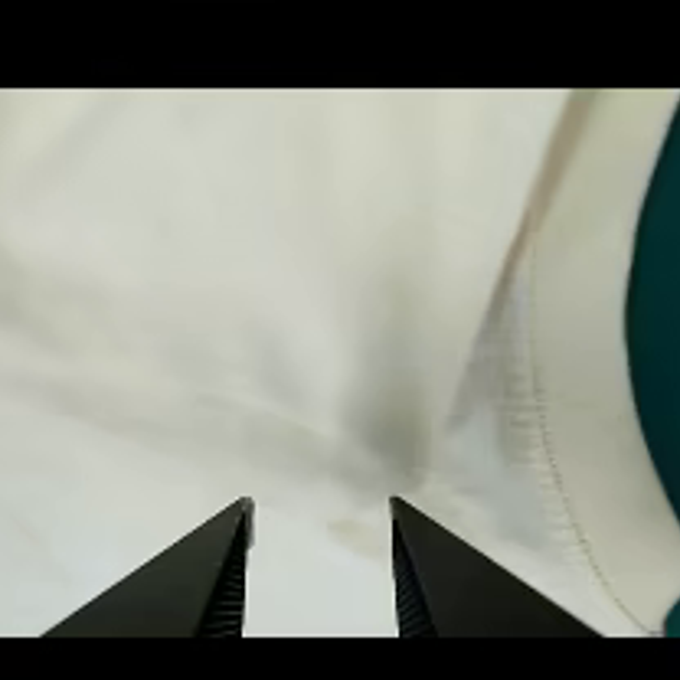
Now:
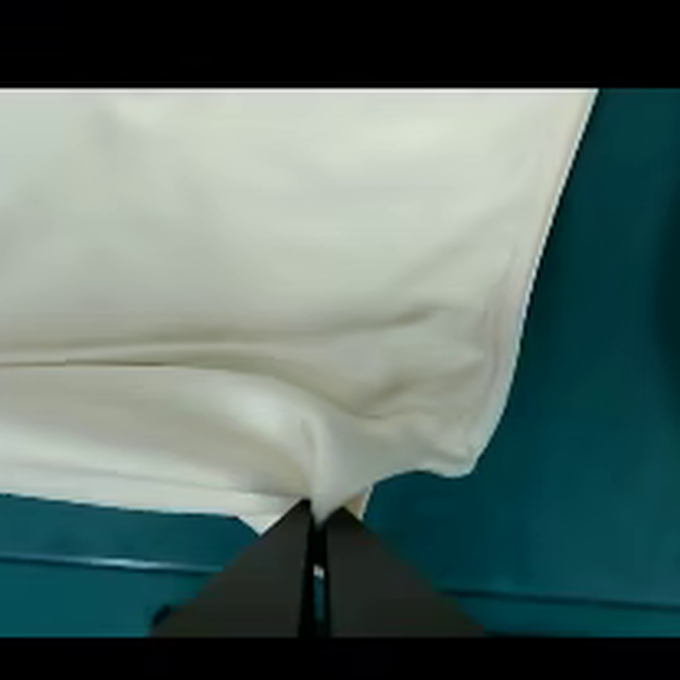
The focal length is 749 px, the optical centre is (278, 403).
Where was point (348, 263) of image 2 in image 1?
out of view
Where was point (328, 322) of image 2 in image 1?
out of view
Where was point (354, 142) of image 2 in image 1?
out of view
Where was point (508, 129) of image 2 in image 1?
out of view
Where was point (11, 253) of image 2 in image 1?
out of view
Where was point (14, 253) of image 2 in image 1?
out of view
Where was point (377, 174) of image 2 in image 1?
out of view
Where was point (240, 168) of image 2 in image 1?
out of view
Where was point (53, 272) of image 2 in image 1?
out of view
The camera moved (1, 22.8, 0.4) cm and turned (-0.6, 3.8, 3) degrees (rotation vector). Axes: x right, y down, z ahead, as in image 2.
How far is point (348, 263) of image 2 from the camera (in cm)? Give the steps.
Same point in image 1: out of view, so can't triangulate
Depth by eye ≈ 27.0 cm
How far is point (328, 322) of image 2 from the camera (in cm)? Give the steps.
Same point in image 1: out of view, so can't triangulate
Depth by eye ≈ 27.0 cm
